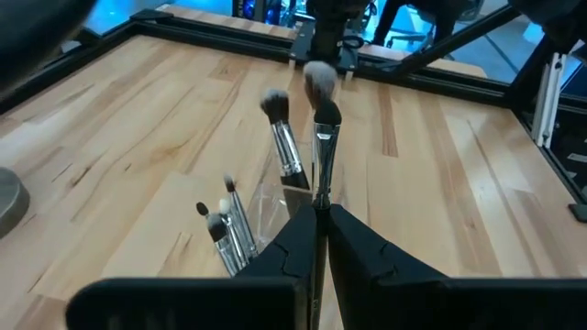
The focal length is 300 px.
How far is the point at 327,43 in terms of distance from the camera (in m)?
0.532

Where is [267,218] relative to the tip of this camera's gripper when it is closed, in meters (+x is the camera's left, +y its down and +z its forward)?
(0.038, 0.032, 0.190)

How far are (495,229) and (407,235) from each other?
0.109 m

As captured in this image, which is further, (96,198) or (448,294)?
(96,198)

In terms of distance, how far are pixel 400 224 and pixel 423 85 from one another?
337 millimetres

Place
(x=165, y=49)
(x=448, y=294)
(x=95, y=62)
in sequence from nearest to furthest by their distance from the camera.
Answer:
(x=448, y=294), (x=95, y=62), (x=165, y=49)

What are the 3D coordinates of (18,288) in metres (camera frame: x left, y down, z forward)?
(0.210, 0.091, 0.224)

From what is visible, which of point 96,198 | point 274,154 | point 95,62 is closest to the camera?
point 96,198

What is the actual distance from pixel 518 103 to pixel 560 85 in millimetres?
63

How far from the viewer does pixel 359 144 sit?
0.410m

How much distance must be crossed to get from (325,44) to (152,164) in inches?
14.40

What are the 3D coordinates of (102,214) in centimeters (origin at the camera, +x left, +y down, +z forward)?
(18.2, 4.4, 27.8)

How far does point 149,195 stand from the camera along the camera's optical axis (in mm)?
301

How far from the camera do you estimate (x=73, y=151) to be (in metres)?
0.331

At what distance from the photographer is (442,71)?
579 millimetres

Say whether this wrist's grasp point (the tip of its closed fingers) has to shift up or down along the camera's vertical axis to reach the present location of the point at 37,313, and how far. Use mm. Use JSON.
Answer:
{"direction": "down", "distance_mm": 86}

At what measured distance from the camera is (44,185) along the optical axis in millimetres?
293

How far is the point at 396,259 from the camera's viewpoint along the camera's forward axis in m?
0.066

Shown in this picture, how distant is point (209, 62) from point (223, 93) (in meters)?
0.107

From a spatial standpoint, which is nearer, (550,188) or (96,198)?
(96,198)

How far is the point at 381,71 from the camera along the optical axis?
0.547 meters

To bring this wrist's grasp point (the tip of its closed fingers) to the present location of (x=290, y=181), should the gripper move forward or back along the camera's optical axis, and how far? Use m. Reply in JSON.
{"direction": "forward", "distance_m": 0.145}

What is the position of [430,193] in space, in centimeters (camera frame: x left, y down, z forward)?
(-16.3, 3.1, 35.7)

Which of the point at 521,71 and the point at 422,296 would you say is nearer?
the point at 422,296

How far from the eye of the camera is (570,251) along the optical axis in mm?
320

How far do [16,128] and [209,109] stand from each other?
0.728ft

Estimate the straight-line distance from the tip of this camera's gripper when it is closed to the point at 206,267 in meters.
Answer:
0.182
